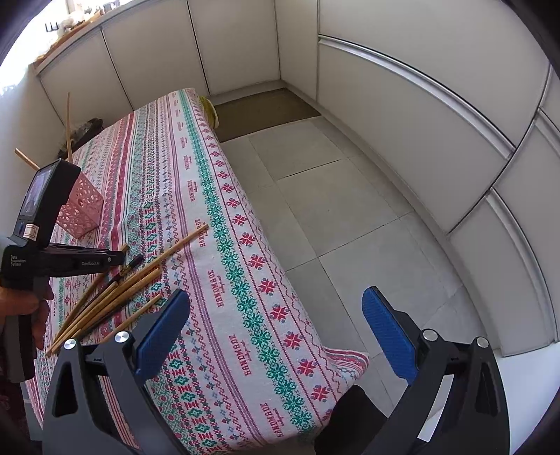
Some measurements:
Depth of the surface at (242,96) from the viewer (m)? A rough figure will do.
about 1.03 metres
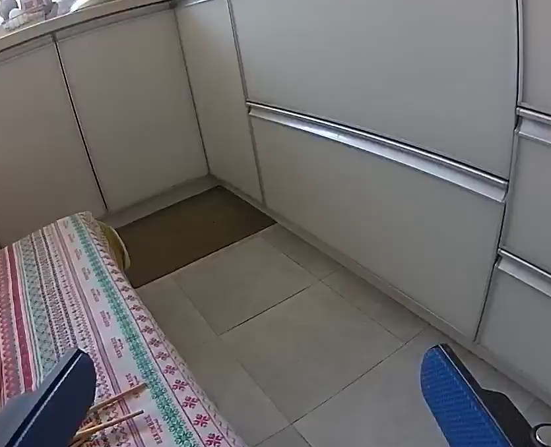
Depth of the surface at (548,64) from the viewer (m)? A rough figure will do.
about 0.38 metres
